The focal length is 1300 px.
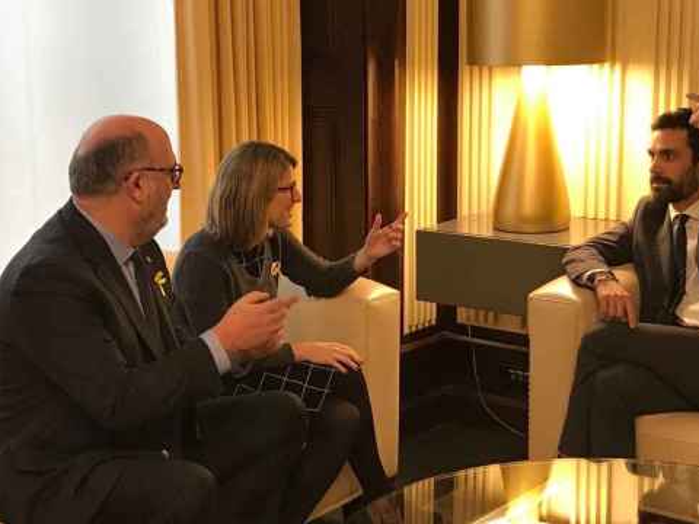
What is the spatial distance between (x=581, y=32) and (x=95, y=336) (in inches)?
89.5

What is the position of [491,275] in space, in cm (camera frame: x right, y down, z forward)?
(48, 5, 437)

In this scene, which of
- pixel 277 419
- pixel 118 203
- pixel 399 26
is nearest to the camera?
pixel 118 203

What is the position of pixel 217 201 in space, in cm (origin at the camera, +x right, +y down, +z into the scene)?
(-34, -16, 338)

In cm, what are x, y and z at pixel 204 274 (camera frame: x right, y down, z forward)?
(-37, 3, 333)

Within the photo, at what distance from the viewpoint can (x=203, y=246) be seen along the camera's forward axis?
336cm

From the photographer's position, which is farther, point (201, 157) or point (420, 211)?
point (420, 211)

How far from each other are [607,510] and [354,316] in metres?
1.12

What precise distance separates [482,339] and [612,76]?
1.13m

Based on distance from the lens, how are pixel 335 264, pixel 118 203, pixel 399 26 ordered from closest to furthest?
pixel 118 203 < pixel 335 264 < pixel 399 26

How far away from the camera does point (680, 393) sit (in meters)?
3.45

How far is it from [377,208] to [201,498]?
2104 mm

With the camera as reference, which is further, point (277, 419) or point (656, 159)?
point (656, 159)

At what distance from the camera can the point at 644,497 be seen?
2711 millimetres

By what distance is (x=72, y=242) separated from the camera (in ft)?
8.47

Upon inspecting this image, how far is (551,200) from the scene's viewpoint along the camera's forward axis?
14.4 ft

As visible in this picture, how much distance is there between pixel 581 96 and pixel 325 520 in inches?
73.1

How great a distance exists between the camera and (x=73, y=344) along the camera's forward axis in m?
2.46

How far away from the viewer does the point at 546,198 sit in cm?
438

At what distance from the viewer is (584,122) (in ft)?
15.0

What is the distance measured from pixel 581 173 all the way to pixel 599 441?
1433 mm

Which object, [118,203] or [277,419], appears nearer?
[118,203]

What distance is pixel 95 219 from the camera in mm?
2623
